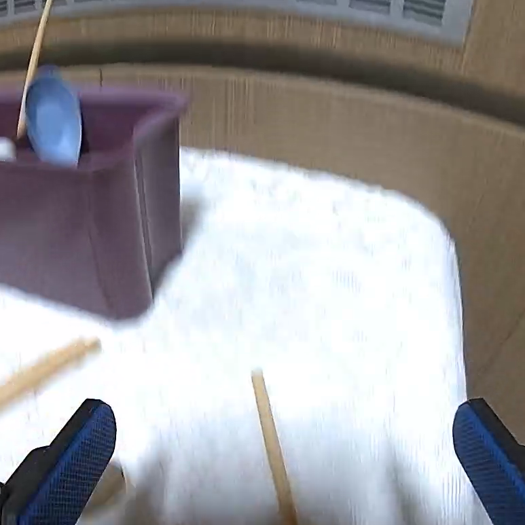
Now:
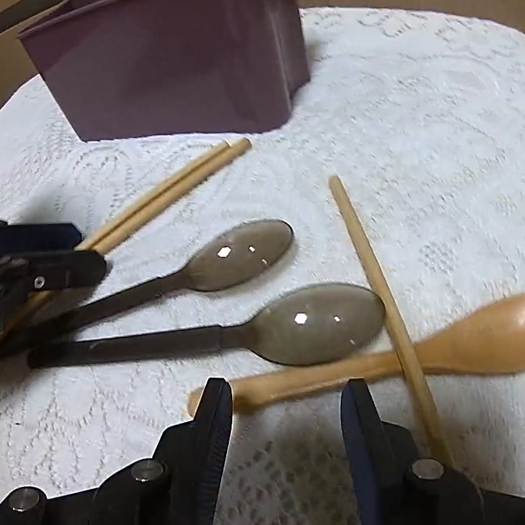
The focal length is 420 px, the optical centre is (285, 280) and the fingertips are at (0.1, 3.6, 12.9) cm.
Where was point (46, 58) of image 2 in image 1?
out of view
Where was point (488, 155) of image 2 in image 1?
[346, 390]
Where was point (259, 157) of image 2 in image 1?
[106, 361]
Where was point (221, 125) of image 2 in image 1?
[82, 298]
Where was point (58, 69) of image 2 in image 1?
out of view
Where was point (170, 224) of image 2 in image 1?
[16, 421]
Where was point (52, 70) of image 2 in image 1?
out of view
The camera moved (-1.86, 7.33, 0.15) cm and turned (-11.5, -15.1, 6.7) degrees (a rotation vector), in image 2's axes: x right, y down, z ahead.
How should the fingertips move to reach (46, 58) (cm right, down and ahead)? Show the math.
In image 1: out of view, so can't triangulate
Depth: about 22.2 cm
Right of the camera: about -16.3 cm
Down from the camera: about -15.1 cm
Offset = (right, down, depth) - fingertips = (-16.3, -15.1, 22.2) - (0.1, 3.6, 12.9) = (-16.4, -18.7, 9.3) cm
If I closed now, would that point be between the fingertips? no
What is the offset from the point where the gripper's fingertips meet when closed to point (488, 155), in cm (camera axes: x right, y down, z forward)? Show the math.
In image 1: (346, 390)
Lens distortion: too large to triangulate
Depth: about 19.4 cm
Right of the camera: about 10.6 cm
Down from the camera: about -6.5 cm
Offset = (right, down, depth) - fingertips = (10.6, -6.5, 19.4) - (0.1, 3.6, 12.9) = (10.5, -10.1, 6.5) cm
If I closed now, would that point be between the fingertips? no
